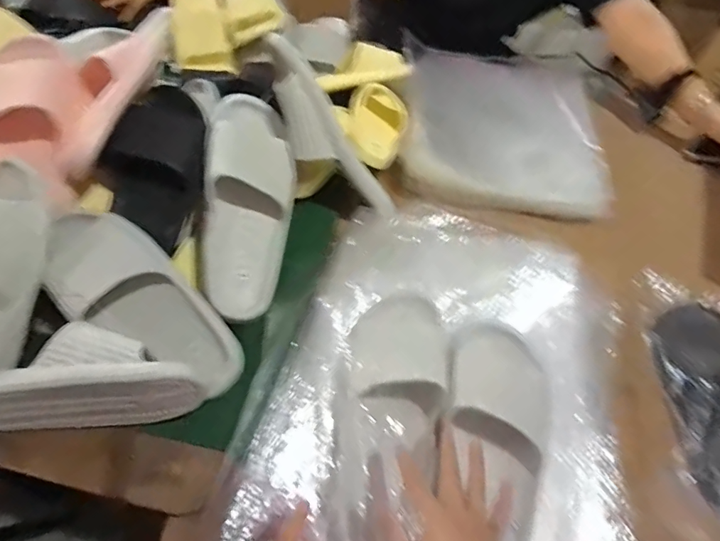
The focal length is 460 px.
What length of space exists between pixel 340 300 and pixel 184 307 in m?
0.180

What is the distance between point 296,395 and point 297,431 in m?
0.039

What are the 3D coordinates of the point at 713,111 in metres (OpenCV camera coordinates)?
(0.582, -0.262, 0.781)

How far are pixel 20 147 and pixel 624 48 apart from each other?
955 millimetres

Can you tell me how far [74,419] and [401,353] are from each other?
35.1 centimetres

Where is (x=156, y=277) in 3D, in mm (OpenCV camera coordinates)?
(-221, 7, 498)

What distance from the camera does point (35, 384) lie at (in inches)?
16.22

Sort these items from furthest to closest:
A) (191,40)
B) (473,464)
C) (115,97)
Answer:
(191,40)
(115,97)
(473,464)

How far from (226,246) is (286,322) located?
11.9 cm

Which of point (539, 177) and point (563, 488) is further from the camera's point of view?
point (539, 177)

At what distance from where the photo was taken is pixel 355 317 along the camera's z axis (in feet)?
1.813

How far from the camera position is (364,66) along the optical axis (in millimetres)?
810

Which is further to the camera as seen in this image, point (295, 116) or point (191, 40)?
point (191, 40)

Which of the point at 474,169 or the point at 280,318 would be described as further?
the point at 474,169

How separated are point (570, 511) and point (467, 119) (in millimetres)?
605

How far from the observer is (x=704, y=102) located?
30.91 inches

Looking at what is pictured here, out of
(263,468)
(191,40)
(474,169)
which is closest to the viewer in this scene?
(263,468)

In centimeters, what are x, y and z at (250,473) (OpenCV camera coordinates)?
(-11.3, 20.7, 47.4)

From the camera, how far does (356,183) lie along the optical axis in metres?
0.650

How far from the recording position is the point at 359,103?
0.778 m

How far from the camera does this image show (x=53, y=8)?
0.911 metres

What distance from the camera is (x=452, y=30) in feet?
3.244

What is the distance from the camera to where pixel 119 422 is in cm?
48.0
